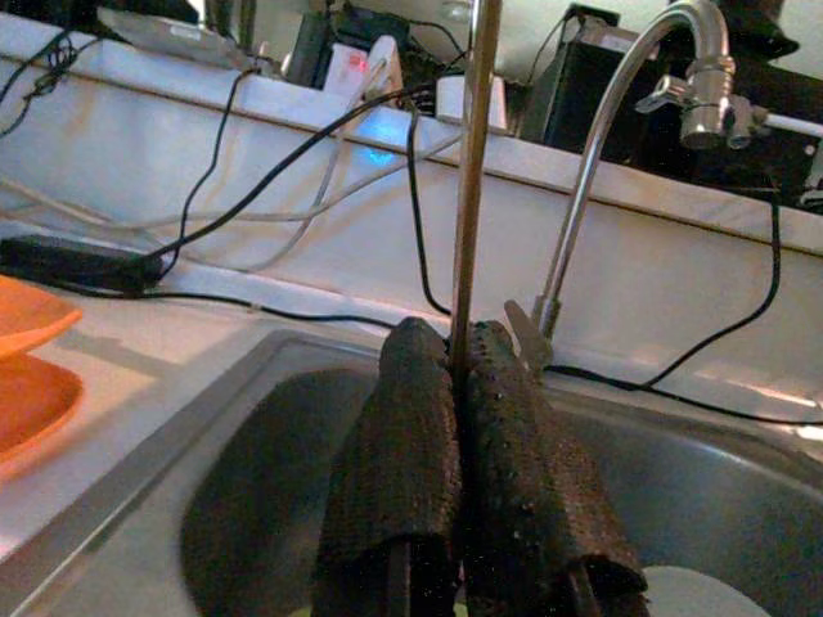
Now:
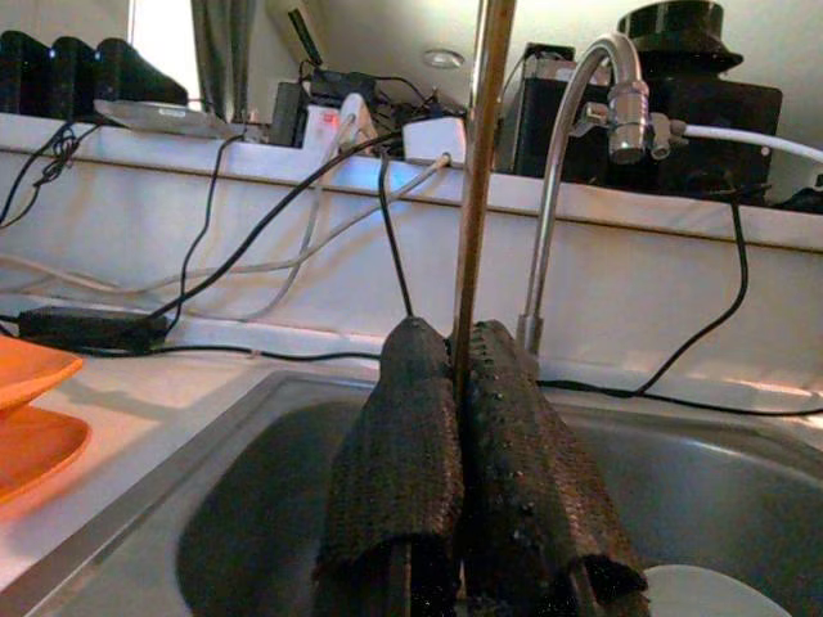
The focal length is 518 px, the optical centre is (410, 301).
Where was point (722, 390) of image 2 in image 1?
[728, 392]
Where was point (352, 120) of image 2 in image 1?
[383, 65]
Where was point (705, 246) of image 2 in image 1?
[735, 244]
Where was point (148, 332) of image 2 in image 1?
[141, 274]
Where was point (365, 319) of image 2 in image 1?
[374, 283]
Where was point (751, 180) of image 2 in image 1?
[790, 179]
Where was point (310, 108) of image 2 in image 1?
[335, 47]
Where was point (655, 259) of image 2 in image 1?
[682, 251]
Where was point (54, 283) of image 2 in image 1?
[41, 210]
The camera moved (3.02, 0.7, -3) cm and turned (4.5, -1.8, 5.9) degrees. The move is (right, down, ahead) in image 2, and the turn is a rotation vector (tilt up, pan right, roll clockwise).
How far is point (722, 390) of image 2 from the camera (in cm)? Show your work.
Same point in image 1: (728, 392)
Lens distortion: small
With the camera's turn undone = (728, 392) rotated by (-4.5, 1.8, -5.9) degrees = (766, 401)
Shift in x = 766 - 722 = 44 px
Pixels from centre = 766 - 410 = 356 px
Depth = (focal length * move right - pixels from centre * move ahead) / shift = (518 * 3.02 - 356 * (-3)) / 44 = (1564.36 - (-1068)) / 44 = 2632.36 / 44 = 59.8 cm
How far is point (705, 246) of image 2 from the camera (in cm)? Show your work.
Same point in image 1: (735, 244)
Lens distortion: small
With the camera's turn undone = (735, 244) rotated by (-4.5, 1.8, -5.9) degrees = (750, 250)
Shift in x = 750 - 705 = 45 px
Pixels from centre = 750 - 410 = 340 px
Depth = (focal length * move right - pixels from centre * move ahead) / shift = (518 * 3.02 - 340 * (-3)) / 45 = (1564.36 - (-1020)) / 45 = 2584.36 / 45 = 57.4 cm
